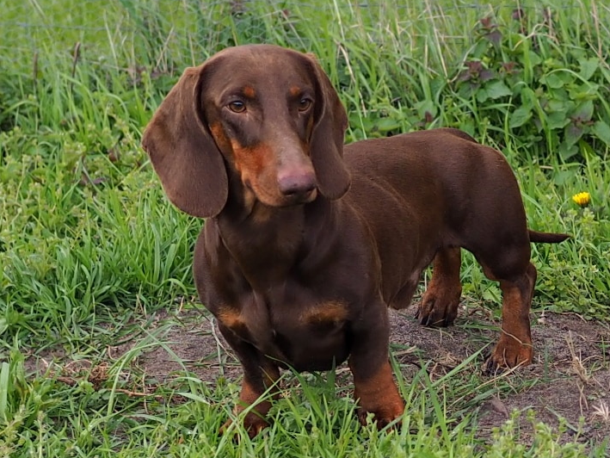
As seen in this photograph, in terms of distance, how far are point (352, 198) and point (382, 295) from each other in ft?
1.06

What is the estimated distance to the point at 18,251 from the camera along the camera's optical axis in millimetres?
4336

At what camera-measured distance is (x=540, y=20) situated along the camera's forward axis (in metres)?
5.39

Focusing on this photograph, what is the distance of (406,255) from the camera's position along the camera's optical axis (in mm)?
3515

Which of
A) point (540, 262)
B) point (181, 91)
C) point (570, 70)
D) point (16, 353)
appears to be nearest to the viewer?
point (181, 91)

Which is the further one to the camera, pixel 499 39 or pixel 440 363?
pixel 499 39

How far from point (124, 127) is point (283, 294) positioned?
2.28 m

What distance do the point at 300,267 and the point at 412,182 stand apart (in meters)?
0.78

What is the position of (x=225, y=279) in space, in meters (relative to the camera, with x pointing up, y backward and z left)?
(-0.15, -3.12, 0.23)

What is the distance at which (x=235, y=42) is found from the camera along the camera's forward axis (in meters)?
5.53

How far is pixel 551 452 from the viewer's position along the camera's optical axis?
2750mm

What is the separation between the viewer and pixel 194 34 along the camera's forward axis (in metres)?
5.63

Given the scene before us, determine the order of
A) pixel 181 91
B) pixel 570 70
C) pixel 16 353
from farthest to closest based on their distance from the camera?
pixel 570 70 > pixel 16 353 > pixel 181 91

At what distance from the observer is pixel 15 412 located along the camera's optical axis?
337cm

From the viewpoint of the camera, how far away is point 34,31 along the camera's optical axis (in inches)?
238

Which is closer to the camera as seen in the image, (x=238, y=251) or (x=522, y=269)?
(x=238, y=251)

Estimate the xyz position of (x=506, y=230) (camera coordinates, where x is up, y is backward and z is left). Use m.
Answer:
(0.00, -3.78, -0.72)

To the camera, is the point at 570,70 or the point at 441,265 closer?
the point at 441,265

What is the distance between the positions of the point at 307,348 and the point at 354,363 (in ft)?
0.61

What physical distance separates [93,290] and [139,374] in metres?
0.60

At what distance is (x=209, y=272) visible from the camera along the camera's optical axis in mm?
3185

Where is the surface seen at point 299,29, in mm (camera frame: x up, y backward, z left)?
(1061, -5661, 27)

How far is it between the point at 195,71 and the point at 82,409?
49.0 inches
